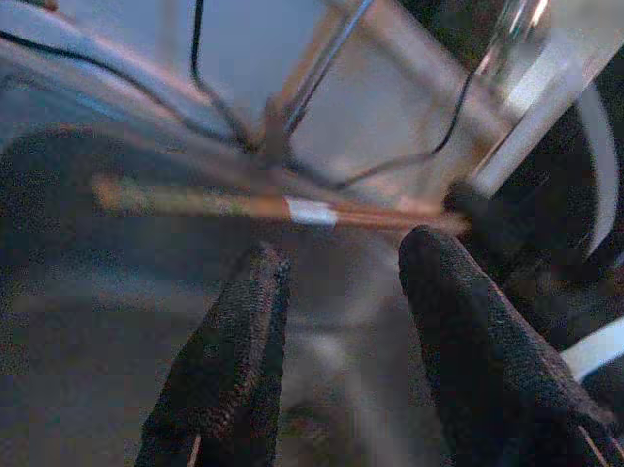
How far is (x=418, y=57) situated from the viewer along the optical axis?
499mm

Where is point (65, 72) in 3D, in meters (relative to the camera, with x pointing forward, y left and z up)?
(0.352, 0.219, 0.143)

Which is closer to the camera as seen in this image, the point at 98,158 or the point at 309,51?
the point at 98,158

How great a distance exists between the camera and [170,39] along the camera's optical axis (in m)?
0.387

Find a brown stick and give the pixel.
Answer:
(284, 206)

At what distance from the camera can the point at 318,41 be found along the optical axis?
434 millimetres

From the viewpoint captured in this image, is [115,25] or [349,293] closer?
[115,25]

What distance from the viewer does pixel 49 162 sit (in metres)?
0.283

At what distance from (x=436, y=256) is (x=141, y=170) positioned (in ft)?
1.094

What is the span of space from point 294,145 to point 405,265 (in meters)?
0.443

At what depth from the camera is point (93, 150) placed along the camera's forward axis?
1.041 ft

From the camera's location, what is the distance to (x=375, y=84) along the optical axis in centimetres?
50.2

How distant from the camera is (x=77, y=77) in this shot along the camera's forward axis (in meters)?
0.358

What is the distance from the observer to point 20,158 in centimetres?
25.4

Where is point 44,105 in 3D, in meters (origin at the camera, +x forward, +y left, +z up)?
(0.298, 0.201, 0.097)

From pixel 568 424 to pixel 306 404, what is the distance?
18.55 inches

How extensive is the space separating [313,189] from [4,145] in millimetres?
338

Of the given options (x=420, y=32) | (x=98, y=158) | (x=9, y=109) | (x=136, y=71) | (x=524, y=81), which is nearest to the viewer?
(x=9, y=109)
